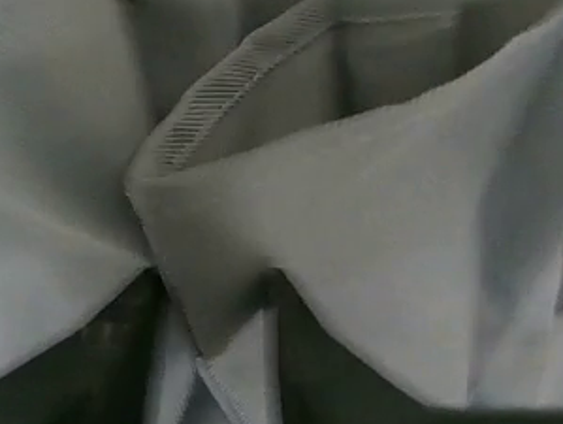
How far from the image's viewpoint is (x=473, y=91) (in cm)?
17.4

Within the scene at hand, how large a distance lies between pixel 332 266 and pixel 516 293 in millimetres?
77

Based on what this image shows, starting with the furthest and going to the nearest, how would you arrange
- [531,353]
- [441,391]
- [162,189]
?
1. [531,353]
2. [441,391]
3. [162,189]

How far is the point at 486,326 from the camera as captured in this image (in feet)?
0.709

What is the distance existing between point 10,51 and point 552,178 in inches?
5.55

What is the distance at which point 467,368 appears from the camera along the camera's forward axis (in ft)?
0.691

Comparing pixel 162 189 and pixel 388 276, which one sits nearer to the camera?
pixel 162 189

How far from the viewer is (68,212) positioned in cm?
15.5

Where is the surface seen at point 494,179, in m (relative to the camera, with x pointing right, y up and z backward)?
(0.055, 0.008, -0.196)

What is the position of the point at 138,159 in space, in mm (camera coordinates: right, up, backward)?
(-29, 11, -148)

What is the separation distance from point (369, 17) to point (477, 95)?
0.034 metres

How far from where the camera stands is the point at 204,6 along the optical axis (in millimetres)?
178

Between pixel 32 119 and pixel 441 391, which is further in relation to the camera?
pixel 441 391

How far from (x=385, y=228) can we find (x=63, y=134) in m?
0.074

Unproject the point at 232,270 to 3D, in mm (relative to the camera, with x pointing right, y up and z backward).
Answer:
(-10, -12, -151)

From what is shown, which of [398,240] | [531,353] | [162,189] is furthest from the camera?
[531,353]

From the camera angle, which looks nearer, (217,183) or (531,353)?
(217,183)

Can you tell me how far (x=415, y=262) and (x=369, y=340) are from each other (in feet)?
0.070

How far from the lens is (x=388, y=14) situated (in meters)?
0.188

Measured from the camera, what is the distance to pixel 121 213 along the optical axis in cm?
15.7

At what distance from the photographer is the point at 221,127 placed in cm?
16.1

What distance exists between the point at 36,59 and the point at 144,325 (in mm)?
62

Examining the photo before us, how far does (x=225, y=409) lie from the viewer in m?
0.162
